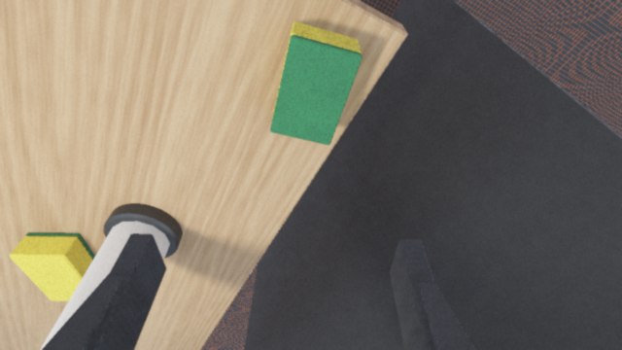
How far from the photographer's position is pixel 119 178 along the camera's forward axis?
0.38 metres

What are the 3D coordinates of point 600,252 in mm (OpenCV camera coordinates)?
(288, 77, 337)

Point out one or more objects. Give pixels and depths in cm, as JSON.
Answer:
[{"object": "sponge", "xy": [315, 84], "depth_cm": 26.5}]

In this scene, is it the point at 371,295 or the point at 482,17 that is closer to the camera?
the point at 371,295

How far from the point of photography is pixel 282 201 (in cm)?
40.2

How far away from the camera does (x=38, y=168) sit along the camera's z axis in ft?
1.23

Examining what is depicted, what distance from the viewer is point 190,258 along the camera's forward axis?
1.565 feet

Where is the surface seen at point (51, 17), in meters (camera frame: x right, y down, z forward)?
(-0.208, -0.126, 0.271)

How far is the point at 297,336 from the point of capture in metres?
0.93

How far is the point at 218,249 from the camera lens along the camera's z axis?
1.520 feet

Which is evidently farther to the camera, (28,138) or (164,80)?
(28,138)

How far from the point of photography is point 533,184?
432 millimetres

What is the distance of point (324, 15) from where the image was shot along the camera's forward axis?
0.27 m

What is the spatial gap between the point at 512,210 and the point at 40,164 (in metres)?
0.57

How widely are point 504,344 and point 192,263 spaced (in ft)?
1.35

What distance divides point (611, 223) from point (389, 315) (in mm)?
372

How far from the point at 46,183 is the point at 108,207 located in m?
0.07

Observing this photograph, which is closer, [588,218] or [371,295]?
[588,218]
